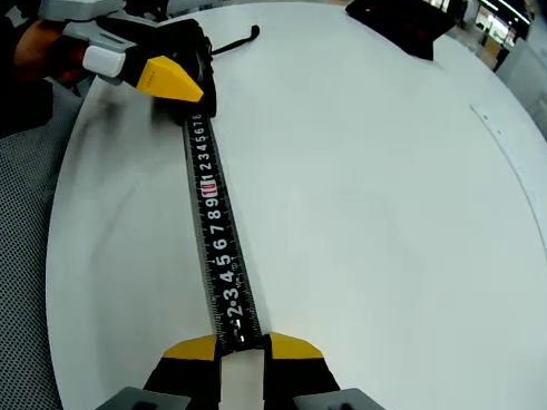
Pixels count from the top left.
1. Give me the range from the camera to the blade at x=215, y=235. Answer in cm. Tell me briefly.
12.8 cm or so.
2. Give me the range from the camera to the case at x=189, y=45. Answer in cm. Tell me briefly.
16.5 cm or so.
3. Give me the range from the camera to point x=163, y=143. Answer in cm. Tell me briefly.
18.4 cm or so.
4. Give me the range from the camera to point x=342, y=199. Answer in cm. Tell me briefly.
16.4 cm or so.
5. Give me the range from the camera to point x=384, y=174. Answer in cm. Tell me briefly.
17.7 cm or so.
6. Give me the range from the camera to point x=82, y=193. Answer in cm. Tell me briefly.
16.0 cm or so.
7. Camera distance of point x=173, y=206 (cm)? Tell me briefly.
About 15.7 cm.
